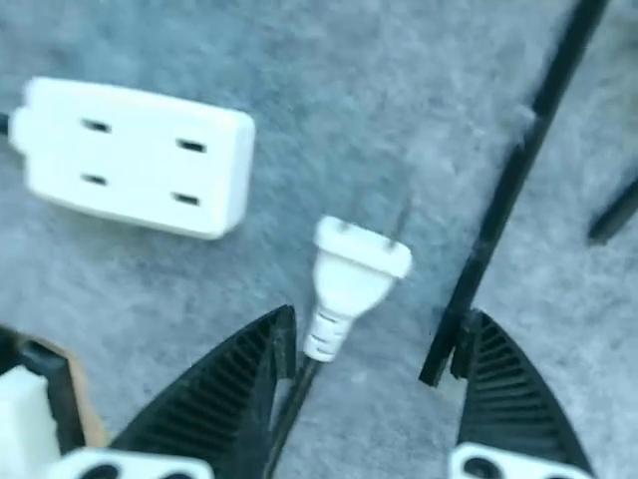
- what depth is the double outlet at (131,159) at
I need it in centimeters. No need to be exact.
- 10 cm
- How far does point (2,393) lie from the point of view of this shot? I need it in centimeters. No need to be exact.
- 13 cm
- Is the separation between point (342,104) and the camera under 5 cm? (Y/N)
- N
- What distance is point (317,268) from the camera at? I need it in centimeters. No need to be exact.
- 12 cm
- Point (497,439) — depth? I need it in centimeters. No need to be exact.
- 8 cm
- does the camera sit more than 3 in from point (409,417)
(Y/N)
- Y
